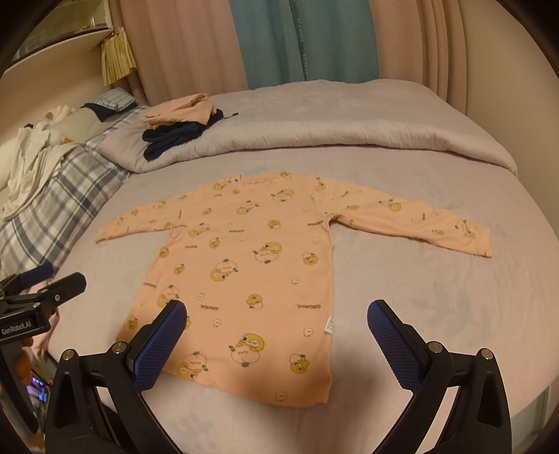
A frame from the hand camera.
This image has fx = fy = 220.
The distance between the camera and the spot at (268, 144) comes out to 53.1 cm.
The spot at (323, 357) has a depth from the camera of 20.8 cm.
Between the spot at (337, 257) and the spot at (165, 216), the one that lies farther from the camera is the spot at (165, 216).
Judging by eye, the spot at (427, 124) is 43.1 cm from the camera.
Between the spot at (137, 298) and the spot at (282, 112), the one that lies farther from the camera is the spot at (282, 112).
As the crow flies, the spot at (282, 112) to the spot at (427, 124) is 43.4 cm.
